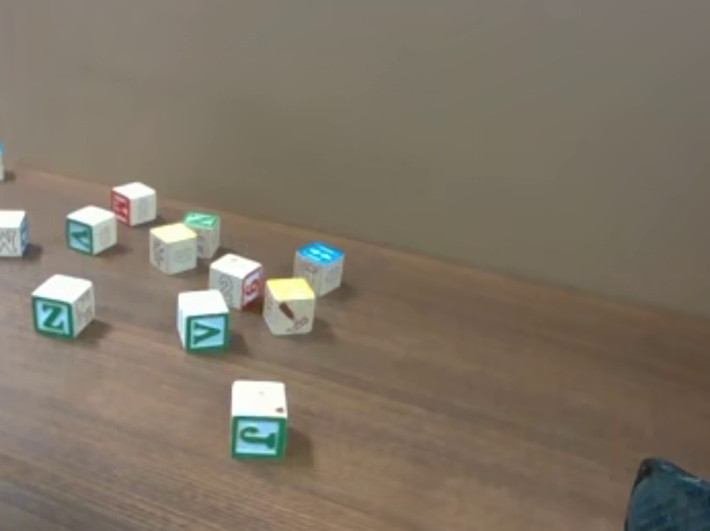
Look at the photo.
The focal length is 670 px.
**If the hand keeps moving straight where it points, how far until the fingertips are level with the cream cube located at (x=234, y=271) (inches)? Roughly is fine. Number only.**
15

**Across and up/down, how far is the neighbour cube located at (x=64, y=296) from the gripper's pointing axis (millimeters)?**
164 to the left, 143 down

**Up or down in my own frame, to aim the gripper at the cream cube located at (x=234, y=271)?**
down

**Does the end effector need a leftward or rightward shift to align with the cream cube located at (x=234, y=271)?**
left

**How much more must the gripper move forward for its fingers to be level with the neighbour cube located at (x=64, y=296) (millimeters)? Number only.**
316

